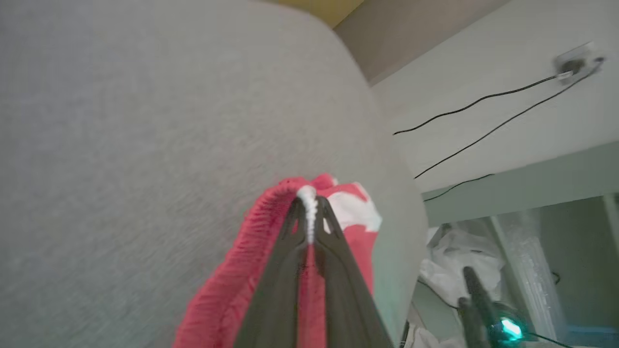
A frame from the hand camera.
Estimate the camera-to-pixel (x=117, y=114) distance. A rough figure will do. I'd say 14cm.
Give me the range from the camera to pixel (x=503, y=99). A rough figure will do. Estimated at 66cm.
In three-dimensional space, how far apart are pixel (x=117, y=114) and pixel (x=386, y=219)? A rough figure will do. Best guess: 31cm.
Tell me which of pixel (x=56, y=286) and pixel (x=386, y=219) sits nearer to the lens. Pixel (x=56, y=286) is the nearer one.
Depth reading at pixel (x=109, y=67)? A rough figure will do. 14cm.
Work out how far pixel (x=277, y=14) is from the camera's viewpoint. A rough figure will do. Looks like 30cm.
